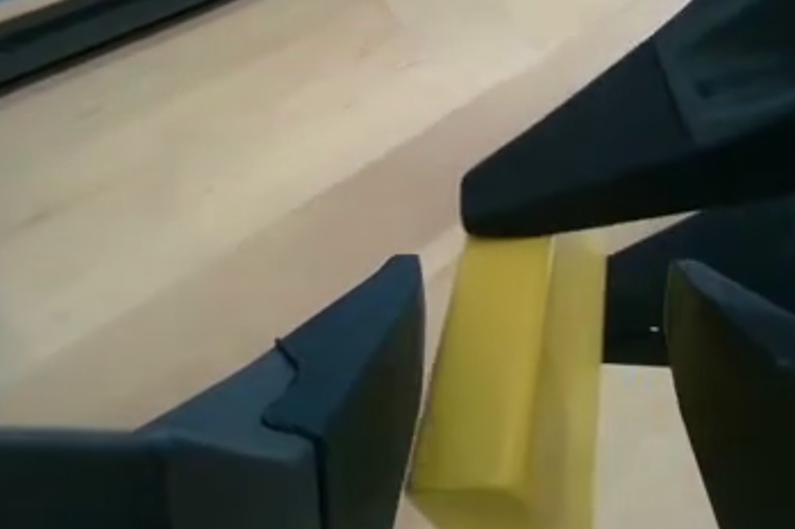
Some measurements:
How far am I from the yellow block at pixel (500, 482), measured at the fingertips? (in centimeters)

My estimate: 3.4 cm.

